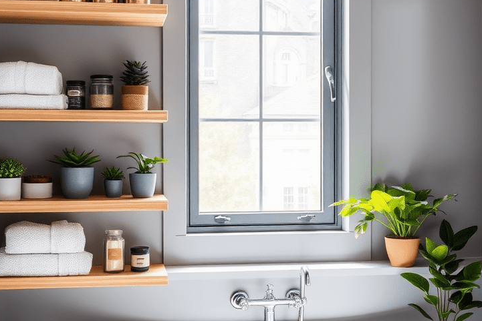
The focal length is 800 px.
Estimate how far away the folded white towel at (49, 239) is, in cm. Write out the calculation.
Edge pixels: (5, 237), (84, 236)
True span: about 25.6 cm
Span in pixels = sqrt((84 - 5)^2 + (237 - 236)^2) = 79 px
Depth = focal length * true span / span in pixels = 800 * 25.6 / 79 = 259.2 cm
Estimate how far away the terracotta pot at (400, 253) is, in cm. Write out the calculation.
Edge pixels: (385, 243), (420, 243)
True span: about 12.7 cm
Span in pixels = 420 - 385 = 35 px
Depth = focal length * true span / span in pixels = 800 * 12.7 / 35 = 290.3 cm
